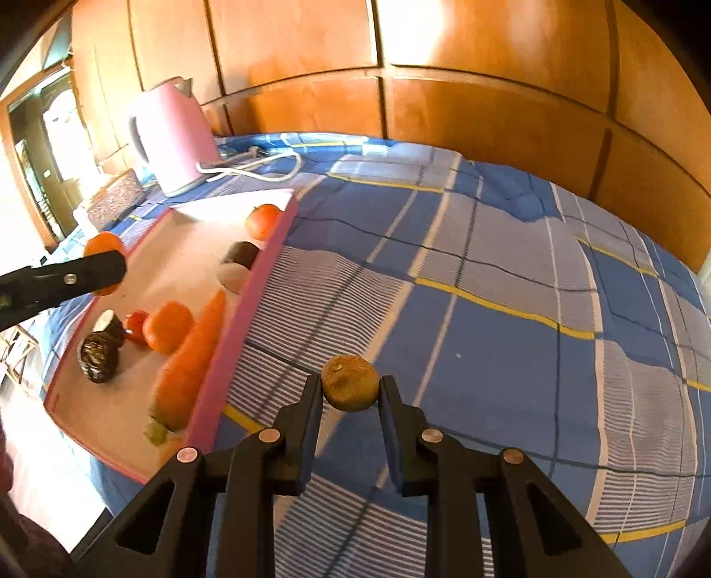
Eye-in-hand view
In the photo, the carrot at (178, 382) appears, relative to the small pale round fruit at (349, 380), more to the left.
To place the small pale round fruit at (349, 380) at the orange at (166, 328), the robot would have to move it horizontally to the left in the image.
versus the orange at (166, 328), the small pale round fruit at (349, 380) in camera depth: closer
